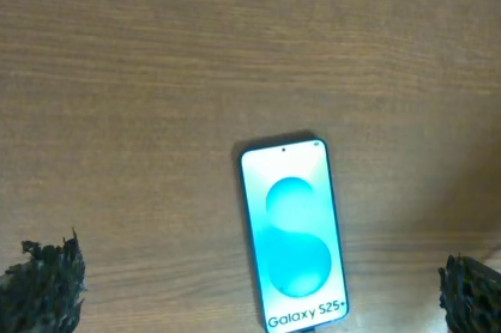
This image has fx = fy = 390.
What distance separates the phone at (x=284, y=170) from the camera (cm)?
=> Depth: 32.0 cm.
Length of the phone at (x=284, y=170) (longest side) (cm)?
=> It's about 15.5 cm long.
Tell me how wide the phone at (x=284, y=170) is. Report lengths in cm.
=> My estimate is 7.4 cm.
